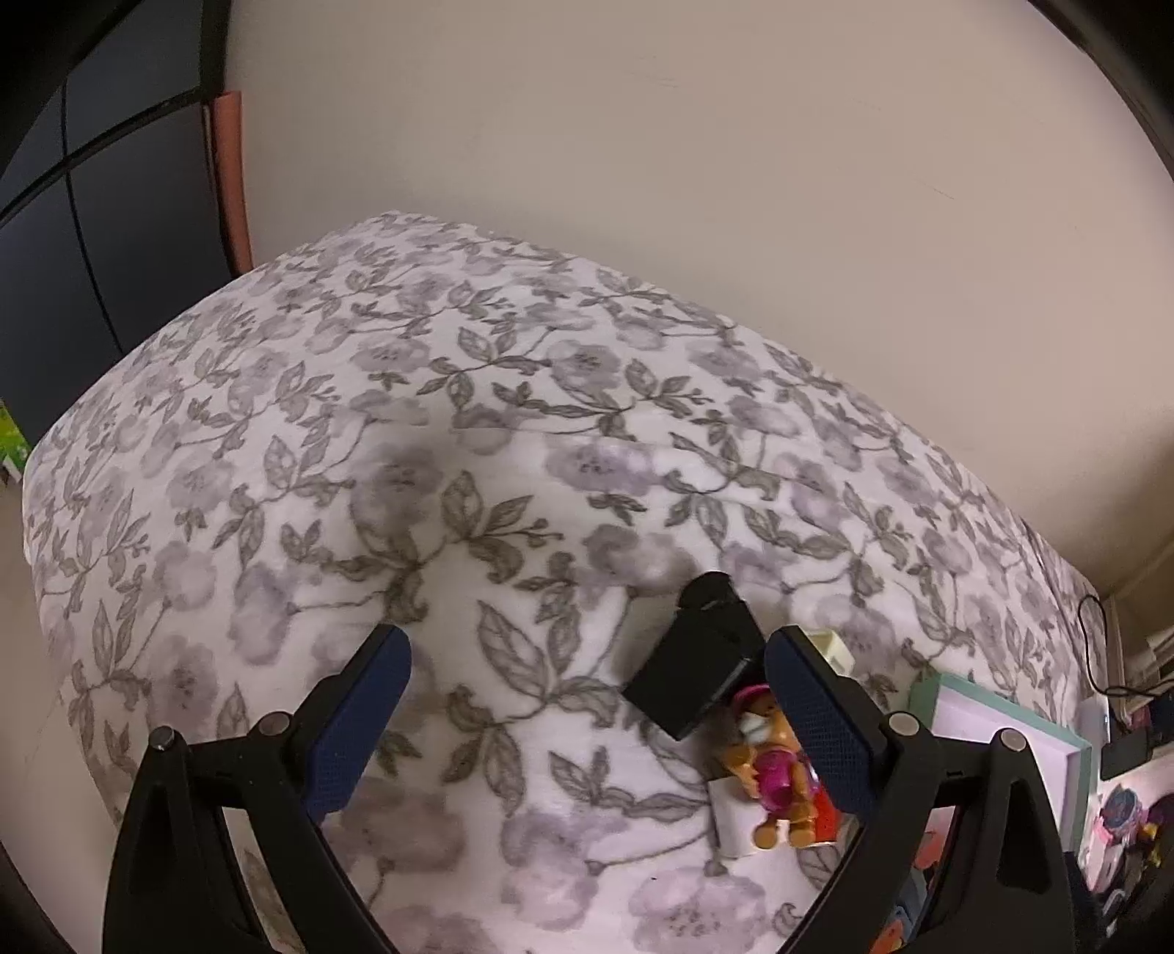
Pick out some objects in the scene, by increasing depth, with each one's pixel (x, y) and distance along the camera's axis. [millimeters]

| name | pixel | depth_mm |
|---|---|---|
| toy bear figurine | [769, 762] | 147 |
| pale yellow block | [828, 643] | 190 |

